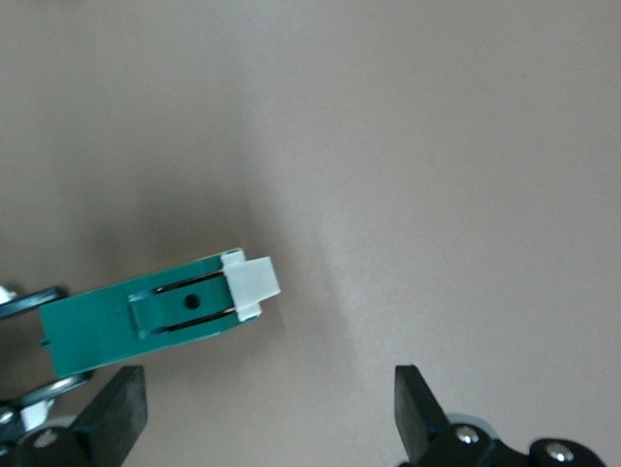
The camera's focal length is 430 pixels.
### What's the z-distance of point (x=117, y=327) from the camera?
roughly 9.5 inches

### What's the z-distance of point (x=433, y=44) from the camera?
roughly 11.5 inches

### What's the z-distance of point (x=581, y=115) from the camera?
roughly 11.7 inches

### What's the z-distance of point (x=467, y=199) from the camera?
roughly 11.4 inches

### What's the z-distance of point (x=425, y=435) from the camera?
roughly 4.6 inches

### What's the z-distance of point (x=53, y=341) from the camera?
roughly 9.5 inches

